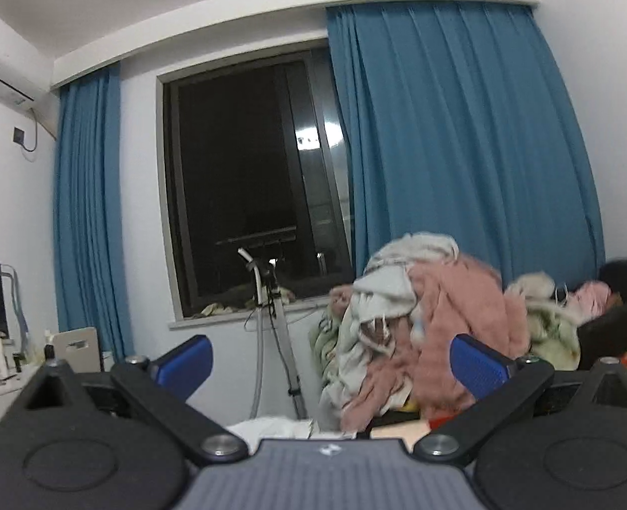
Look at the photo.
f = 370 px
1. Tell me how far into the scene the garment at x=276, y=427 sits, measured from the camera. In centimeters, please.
approx. 67.2 centimeters
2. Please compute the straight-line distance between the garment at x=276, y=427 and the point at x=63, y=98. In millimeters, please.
approx. 2408 millimeters
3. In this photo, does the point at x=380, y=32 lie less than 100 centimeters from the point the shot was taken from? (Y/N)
N
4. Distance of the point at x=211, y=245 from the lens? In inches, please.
approx. 78.7 inches
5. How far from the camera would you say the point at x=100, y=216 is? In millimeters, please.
approx. 1840 millimeters
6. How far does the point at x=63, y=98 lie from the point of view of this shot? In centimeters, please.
approx. 188.2 centimeters
